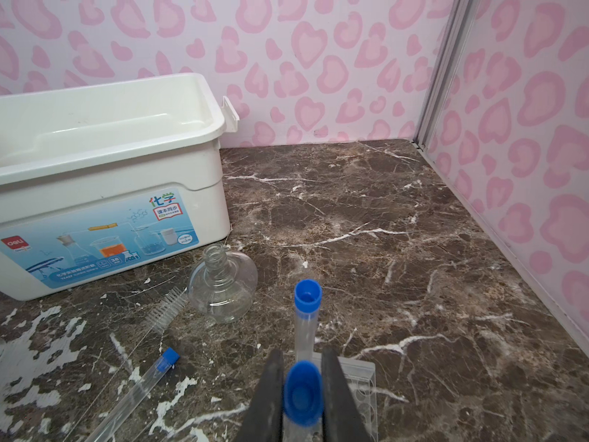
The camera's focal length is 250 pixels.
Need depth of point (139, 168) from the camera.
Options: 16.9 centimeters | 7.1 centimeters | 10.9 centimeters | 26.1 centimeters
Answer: 26.1 centimeters
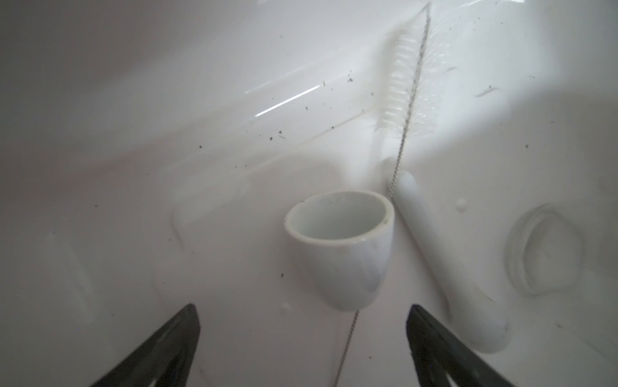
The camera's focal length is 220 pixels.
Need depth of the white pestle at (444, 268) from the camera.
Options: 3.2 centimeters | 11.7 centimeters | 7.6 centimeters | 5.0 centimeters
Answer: 11.7 centimeters
